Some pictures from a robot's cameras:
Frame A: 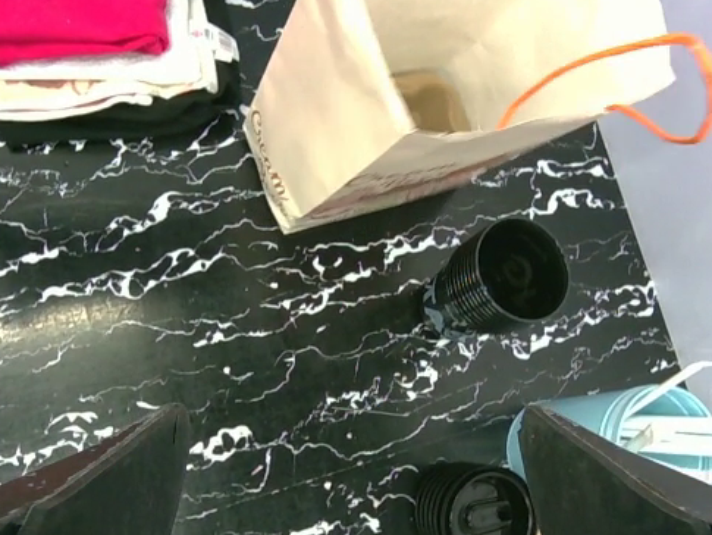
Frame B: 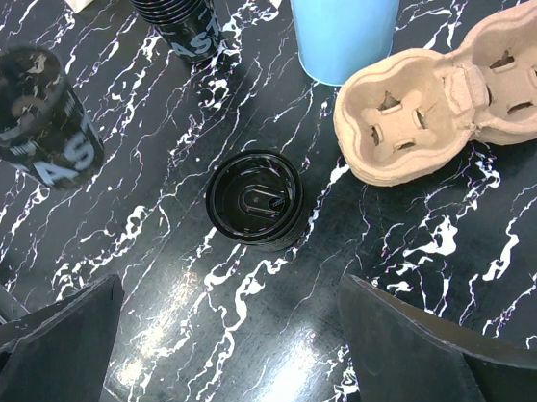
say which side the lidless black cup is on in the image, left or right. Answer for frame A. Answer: Right
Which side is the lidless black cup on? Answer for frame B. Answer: Left
